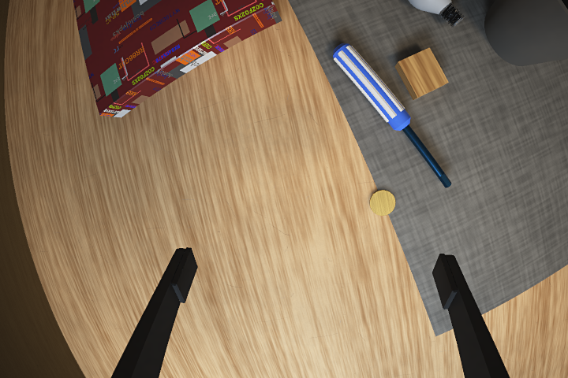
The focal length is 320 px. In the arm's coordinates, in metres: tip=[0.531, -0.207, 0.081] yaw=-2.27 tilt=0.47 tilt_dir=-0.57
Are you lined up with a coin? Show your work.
Coin: pixel (382, 202)
Going straight down, the gripper lands at: (327, 205)
Error right in the image ~ 0.039 m
Error up in the image ~ 0.004 m
Image right, in the arm's axes = (cos(yaw), sin(yaw)) = (cos(-2.27), sin(-2.27)) = (-0.644, -0.765)
Image up, in the arm's axes = (-sin(yaw), cos(yaw)) = (0.765, -0.644)
Move = error right * image right + error up * image up = 0.039 * (-0.644, -0.765) + 0.004 * (0.765, -0.644) = (-0.022, -0.032) m
Target = tip + move = (0.531, -0.207) + (-0.022, -0.032) = (0.509, -0.239) m
Distance to move = sqrt((-0.022)**2 + (-0.032)**2) = 0.039 m
Lined up (within 0.02 m)? 0.039 >= 0.02, so no
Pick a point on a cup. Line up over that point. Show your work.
Cup: pixel (558, 30)
Going straight down, the gripper lands at: (327, 205)
Error right in the image ~ 0.125 m
Error up in the image ~ 0.113 m
Image right, in the arm's axes = (cos(yaw), sin(yaw)) = (cos(-2.27), sin(-2.27)) = (-0.644, -0.765)
Image up, in the arm's axes = (-sin(yaw), cos(yaw)) = (0.765, -0.644)
Move = error right * image right + error up * image up = 0.125 * (-0.644, -0.765) + 0.113 * (0.765, -0.644) = (0.006, -0.168) m
Target = tip + move = (0.531, -0.207) + (0.006, -0.168) = (0.537, -0.375) m
Distance to move = sqrt(0.006**2 + (-0.168)**2) = 0.168 m
Lined up to begin with (within 0.02 m)? 0.168 >= 0.02, so no
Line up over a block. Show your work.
Block: pixel (421, 73)
Going straight down, the gripper lands at: (327, 205)
Error right in the image ~ 0.062 m
Error up in the image ~ 0.095 m
Image right, in the arm's axes = (cos(yaw), sin(yaw)) = (cos(-2.27), sin(-2.27)) = (-0.644, -0.765)
Image up, in the arm's axes = (-sin(yaw), cos(yaw)) = (0.765, -0.644)
Move = error right * image right + error up * image up = 0.062 * (-0.644, -0.765) + 0.095 * (0.765, -0.644) = (0.033, -0.109) m
Target = tip + move = (0.531, -0.207) + (0.033, -0.109) = (0.564, -0.316) m
Distance to move = sqrt(0.033**2 + (-0.109)**2) = 0.114 m
Lined up to begin with (within 0.02 m)? 0.114 >= 0.02, so no
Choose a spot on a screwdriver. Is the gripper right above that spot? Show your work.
Screwdriver: pixel (383, 101)
Going straight down, the gripper lands at: (327, 205)
Error right in the image ~ 0.035 m
Error up in the image ~ 0.074 m
Image right, in the arm's axes = (cos(yaw), sin(yaw)) = (cos(-2.27), sin(-2.27)) = (-0.644, -0.765)
Image up, in the arm's axes = (-sin(yaw), cos(yaw)) = (0.765, -0.644)
Move = error right * image right + error up * image up = 0.035 * (-0.644, -0.765) + 0.074 * (0.765, -0.644) = (0.034, -0.074) m
Target = tip + move = (0.531, -0.207) + (0.034, -0.074) = (0.565, -0.281) m
Distance to move = sqrt(0.034**2 + (-0.074)**2) = 0.081 m
Lined up (within 0.02 m)? 0.081 >= 0.02, so no
